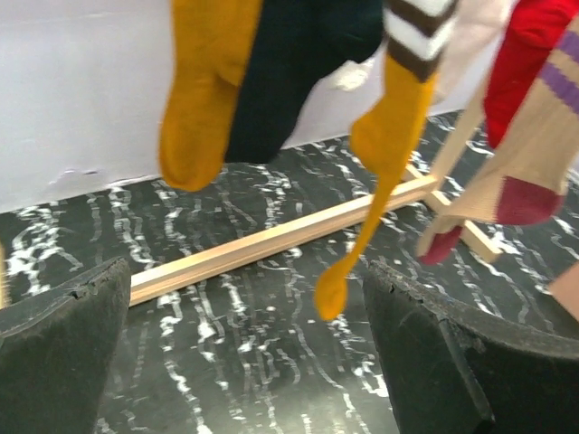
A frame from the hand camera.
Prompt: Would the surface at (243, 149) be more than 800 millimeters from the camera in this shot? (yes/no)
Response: No.

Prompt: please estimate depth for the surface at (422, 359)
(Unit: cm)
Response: 10.3

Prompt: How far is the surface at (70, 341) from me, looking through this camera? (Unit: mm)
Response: 94

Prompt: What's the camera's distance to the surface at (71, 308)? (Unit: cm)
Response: 9.5

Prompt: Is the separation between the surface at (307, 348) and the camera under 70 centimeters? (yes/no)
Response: Yes.

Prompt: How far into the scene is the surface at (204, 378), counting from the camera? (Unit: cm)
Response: 39.7

